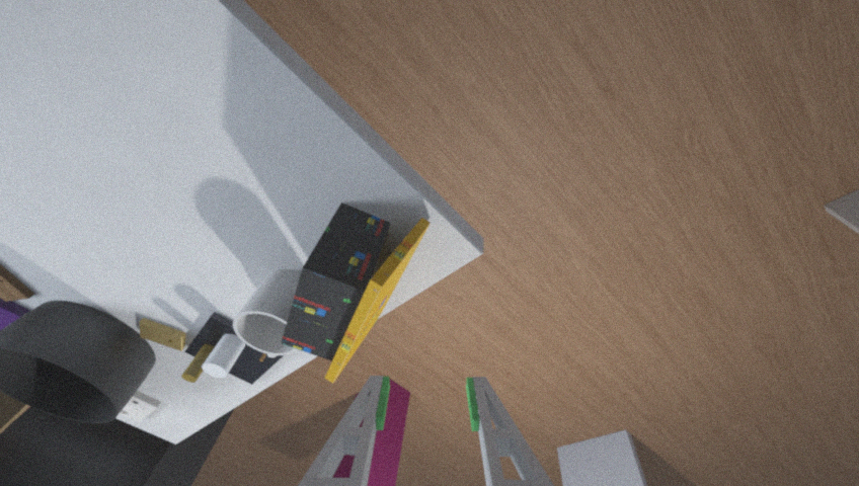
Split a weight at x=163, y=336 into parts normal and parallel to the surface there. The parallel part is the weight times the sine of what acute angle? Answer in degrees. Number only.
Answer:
1
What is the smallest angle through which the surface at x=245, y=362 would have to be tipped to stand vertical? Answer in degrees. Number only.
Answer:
90
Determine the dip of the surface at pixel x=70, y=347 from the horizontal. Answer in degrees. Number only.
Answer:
88
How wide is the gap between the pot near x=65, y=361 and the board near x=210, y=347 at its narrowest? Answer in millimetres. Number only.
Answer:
64
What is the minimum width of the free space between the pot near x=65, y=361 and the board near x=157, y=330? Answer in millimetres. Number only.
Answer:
10
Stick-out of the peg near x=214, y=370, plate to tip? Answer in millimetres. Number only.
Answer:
48
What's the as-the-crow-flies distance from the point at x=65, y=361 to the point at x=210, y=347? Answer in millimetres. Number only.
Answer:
160
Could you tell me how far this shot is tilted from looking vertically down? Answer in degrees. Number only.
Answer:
38
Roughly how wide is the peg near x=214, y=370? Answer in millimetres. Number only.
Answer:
32
